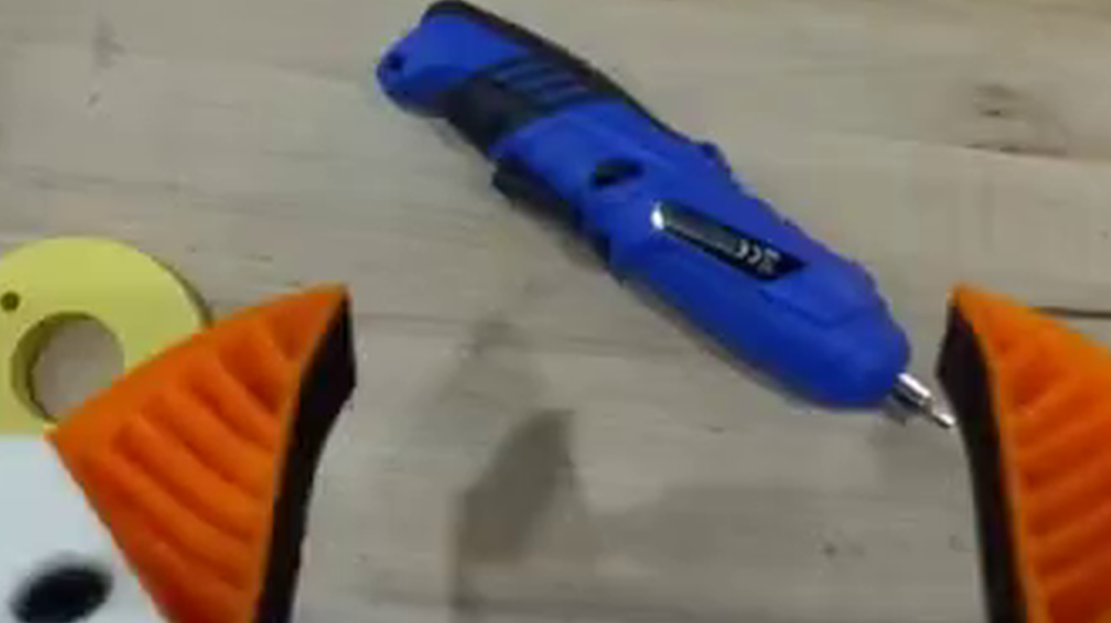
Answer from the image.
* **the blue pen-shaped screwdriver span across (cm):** 5.4
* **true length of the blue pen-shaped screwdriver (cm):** 22.5
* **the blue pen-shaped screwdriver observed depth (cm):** 40.5
